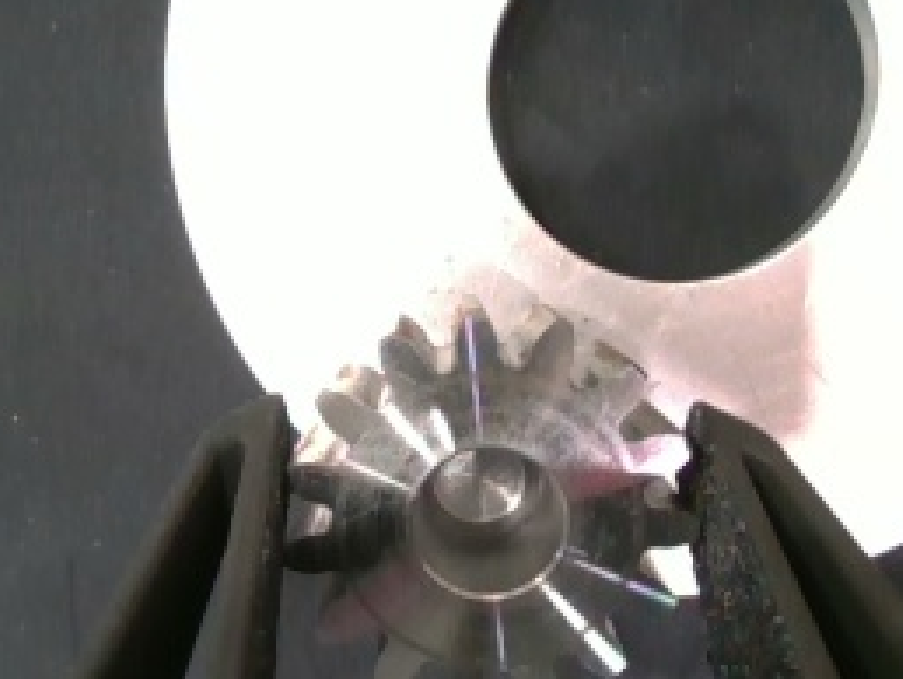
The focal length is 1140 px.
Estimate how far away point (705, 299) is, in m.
0.154
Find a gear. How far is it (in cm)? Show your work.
Position in the image: (495, 526)
Edges: (493, 327), (493, 673)
Apparent size = 673 - 327 = 346 px
Physical size ≈ 3.5 cm
Depth = focal length * physical size / apparent size = 1140 * 3.5 / 346 = 11.5 cm
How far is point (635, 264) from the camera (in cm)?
15.8
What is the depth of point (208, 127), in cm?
15.4
